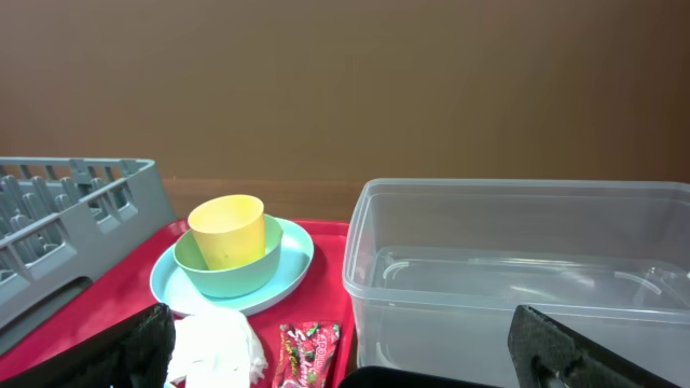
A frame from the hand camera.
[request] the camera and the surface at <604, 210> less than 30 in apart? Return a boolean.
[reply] True
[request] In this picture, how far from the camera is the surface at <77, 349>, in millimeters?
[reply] 66 mm
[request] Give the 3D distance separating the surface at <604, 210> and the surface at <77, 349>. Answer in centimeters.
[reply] 42.0 cm
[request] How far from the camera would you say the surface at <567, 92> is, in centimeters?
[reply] 51.3 cm
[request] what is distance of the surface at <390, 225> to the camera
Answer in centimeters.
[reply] 39.8 cm
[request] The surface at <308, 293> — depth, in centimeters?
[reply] 37.2 cm
